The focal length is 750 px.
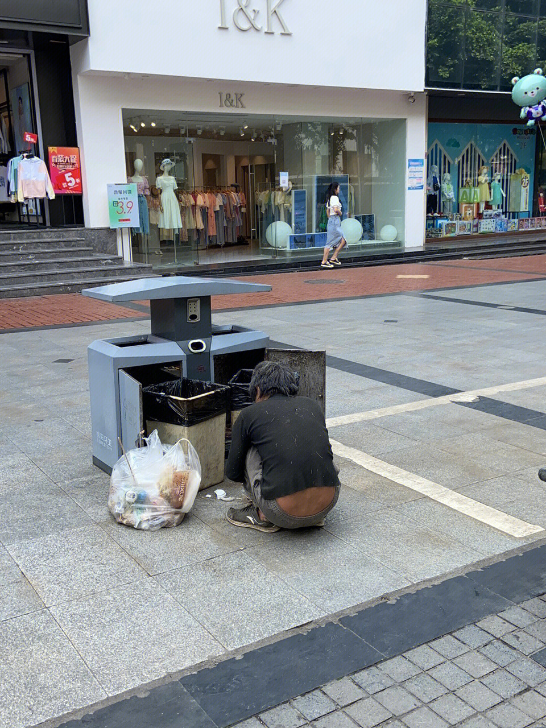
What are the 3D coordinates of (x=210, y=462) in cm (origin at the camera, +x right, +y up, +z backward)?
(-42, -67, -507)

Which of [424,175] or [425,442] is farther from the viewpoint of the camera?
[424,175]

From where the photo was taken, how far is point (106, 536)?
4.39 m

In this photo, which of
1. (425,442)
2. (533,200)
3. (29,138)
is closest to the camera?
(425,442)

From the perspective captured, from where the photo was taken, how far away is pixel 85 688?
3051 mm

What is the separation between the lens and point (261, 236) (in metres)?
20.2

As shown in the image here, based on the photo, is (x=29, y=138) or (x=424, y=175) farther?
(x=424, y=175)

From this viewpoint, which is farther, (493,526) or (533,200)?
(533,200)

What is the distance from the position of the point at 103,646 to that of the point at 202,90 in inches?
636

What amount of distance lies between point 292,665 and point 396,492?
6.59ft

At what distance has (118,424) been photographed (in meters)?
5.08

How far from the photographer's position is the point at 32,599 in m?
3.72

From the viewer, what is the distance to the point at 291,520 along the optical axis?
423cm

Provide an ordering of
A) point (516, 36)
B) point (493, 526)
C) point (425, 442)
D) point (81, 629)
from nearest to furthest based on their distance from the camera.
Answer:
point (81, 629)
point (493, 526)
point (425, 442)
point (516, 36)

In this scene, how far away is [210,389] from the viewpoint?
505 centimetres

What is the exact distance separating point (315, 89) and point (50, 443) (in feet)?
50.8

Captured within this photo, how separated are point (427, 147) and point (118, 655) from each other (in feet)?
71.5

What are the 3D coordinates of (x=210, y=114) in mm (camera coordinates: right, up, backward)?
(-1509, 5989, -18000)

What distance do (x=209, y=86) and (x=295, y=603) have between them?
16.0 meters

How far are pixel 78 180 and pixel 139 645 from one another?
1449 cm

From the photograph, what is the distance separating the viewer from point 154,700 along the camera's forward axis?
117 inches

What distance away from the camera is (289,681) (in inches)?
121

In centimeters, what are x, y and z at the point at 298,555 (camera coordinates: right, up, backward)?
(14, -106, -416)
